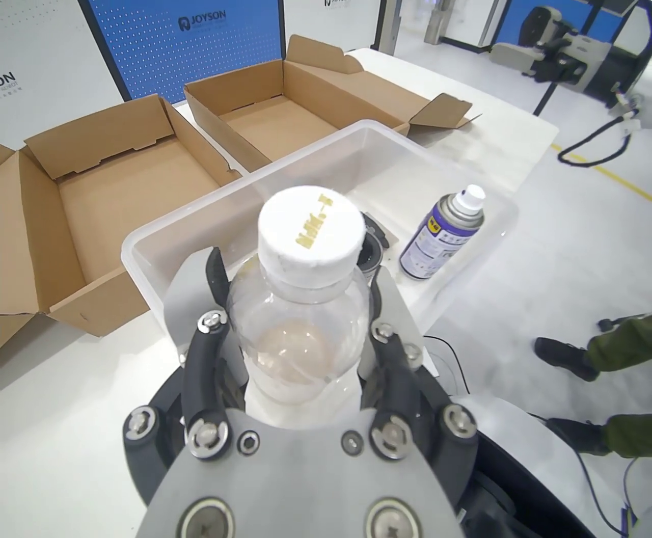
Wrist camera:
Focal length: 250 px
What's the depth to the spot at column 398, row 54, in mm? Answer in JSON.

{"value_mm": 3225}

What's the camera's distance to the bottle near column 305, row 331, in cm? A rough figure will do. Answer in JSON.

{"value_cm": 10}

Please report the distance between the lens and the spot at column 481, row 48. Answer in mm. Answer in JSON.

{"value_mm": 3463}

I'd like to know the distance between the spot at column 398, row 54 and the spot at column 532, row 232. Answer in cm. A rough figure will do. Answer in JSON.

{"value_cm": 338}

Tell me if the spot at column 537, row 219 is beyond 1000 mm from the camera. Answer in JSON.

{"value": true}

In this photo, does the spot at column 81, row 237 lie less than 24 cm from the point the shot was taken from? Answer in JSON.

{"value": false}

